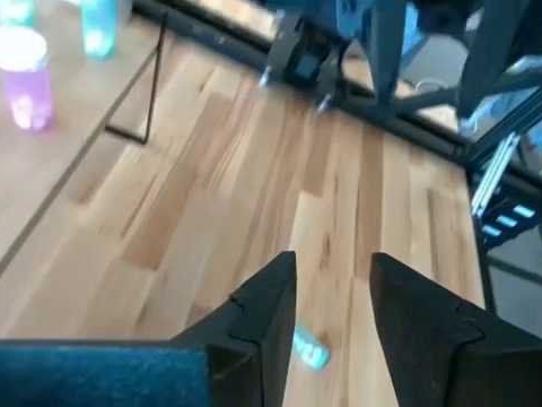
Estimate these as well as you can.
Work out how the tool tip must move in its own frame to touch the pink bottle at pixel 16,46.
Left 17.3 cm; up 7.0 cm; forward 12.4 cm

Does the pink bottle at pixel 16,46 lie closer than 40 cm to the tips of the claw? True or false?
True

